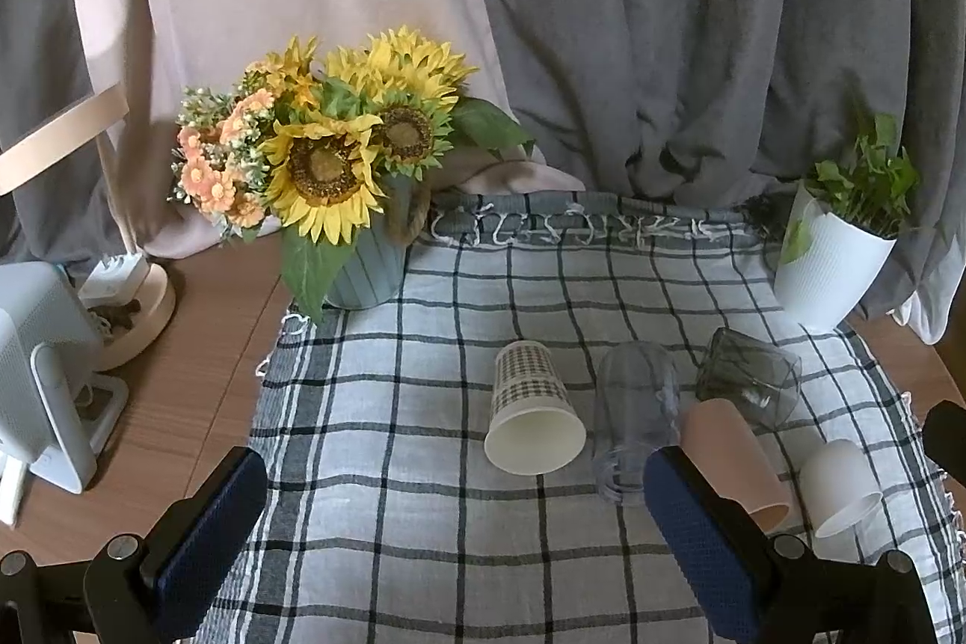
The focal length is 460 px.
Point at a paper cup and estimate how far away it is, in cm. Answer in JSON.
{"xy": [536, 431], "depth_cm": 31.6}
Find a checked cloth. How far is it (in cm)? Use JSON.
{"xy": [420, 613], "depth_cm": 26.6}
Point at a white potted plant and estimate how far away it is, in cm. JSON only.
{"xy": [831, 265], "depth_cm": 37.5}
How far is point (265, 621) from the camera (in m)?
0.26
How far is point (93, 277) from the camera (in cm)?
46.6
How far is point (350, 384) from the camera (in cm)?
41.5
